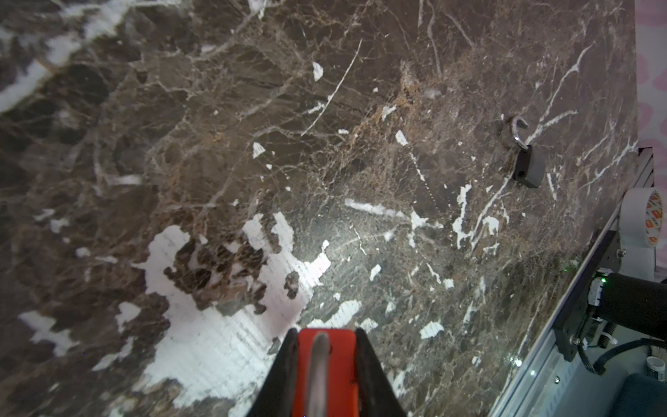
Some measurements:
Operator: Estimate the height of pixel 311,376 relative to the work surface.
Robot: 6.0 cm
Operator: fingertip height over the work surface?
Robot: 4.2 cm
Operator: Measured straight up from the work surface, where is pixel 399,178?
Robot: 0.0 cm
